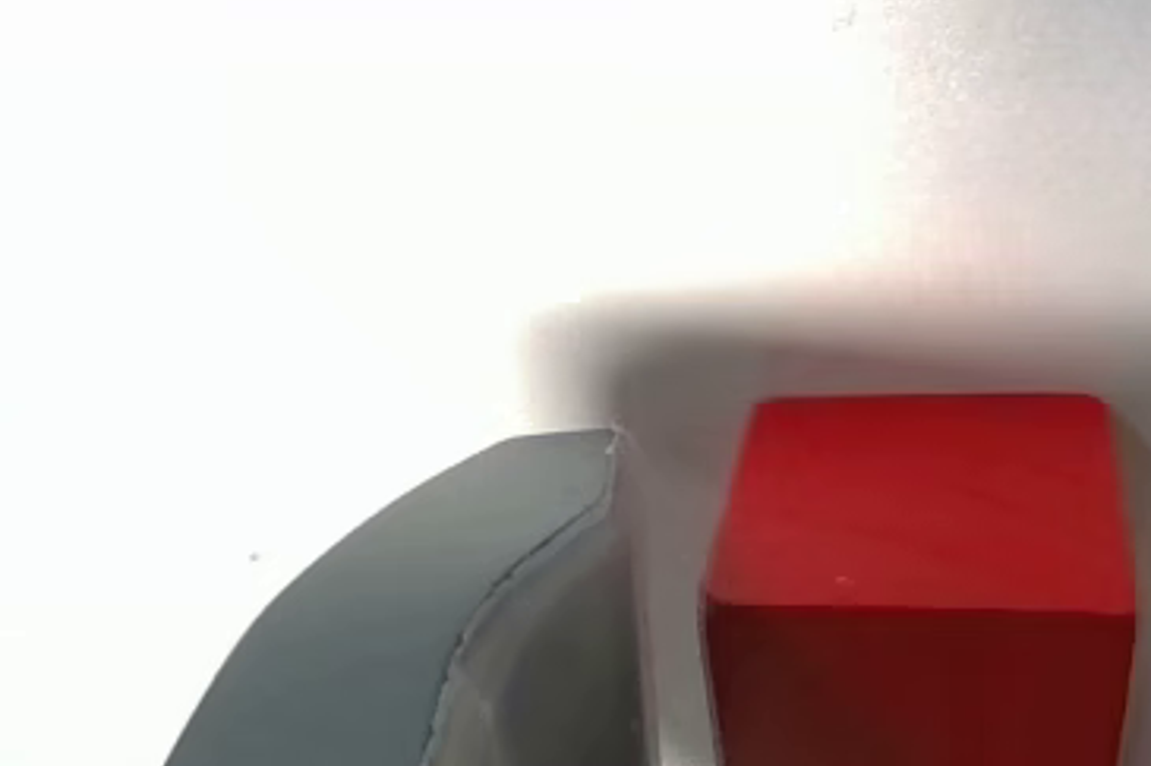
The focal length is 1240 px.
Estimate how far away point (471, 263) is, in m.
0.15
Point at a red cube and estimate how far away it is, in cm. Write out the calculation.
Position in the image: (922, 578)
Edges: (707, 644), (1133, 644)
Apparent span = 1133 - 707 = 426 px
Physical span ~ 3.8 cm
Depth = focal length * physical span / apparent span = 1240 * 3.8 / 426 = 11.1 cm
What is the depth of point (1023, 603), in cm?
10.9
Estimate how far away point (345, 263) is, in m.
0.15
